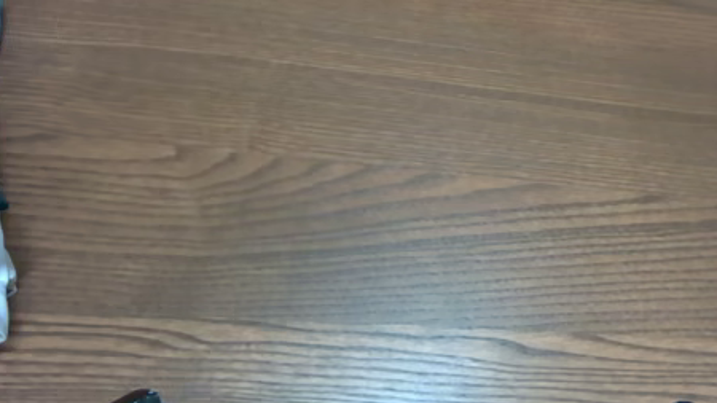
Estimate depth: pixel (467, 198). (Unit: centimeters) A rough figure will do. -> 37
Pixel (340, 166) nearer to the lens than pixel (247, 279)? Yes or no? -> no
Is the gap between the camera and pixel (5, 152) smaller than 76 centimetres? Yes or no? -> yes
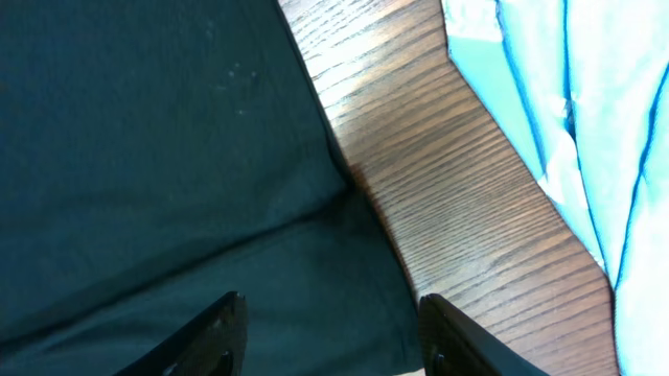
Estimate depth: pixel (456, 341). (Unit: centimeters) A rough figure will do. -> 7
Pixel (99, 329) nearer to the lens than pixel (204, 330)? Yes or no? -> no
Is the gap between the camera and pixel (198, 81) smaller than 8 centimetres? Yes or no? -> no
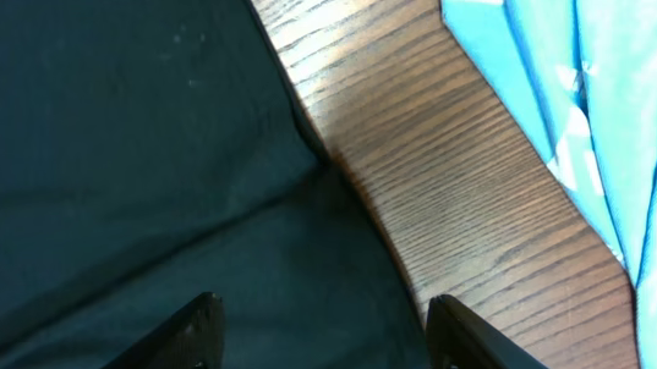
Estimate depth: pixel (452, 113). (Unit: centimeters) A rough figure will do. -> 20
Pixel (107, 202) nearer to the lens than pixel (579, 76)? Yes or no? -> no
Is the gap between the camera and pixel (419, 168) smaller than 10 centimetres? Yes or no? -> no
